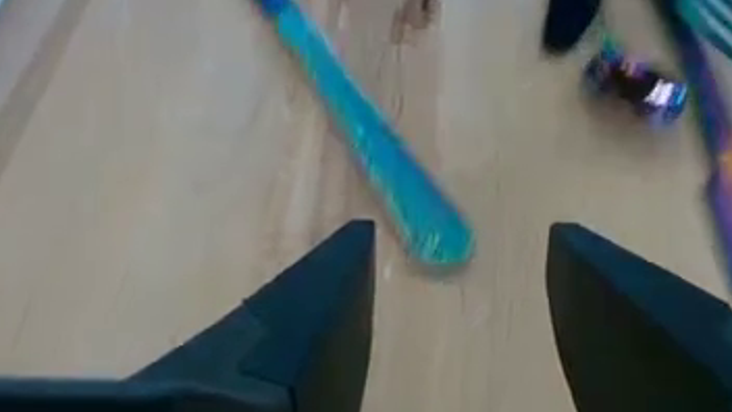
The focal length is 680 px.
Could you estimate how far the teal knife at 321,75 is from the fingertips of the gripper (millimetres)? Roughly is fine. The gap is 131 mm.
